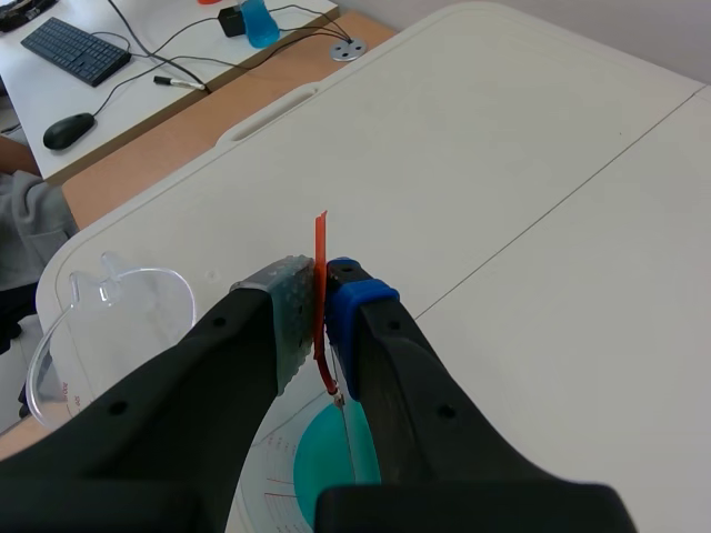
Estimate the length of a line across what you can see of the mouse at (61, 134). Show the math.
Actual size ≈ 10.3 cm
Opposite edges: (45, 146), (91, 115)
Apparent size = √((91 − 45)² + (146 − 115)²) = 55 px
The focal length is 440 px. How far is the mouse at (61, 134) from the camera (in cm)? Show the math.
Distance = focal length × actual size ÷ apparent size = 440 × 10.3 ÷ 55 = 82.4 cm
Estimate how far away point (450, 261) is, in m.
0.313
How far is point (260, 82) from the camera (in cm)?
84.3
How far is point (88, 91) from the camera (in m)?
0.928
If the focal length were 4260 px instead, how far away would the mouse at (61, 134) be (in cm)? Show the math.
Distance = focal length × actual size ÷ apparent size = 4260 × 10.3 ÷ 55 = 797.8 cm
